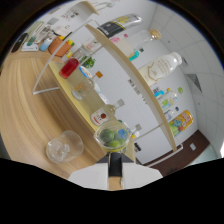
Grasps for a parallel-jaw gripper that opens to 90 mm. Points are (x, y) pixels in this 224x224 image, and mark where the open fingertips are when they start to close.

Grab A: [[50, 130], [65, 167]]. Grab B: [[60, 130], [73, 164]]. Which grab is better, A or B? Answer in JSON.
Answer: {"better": "B", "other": "slips"}

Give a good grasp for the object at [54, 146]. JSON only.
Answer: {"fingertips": [[58, 131], [76, 161]]}

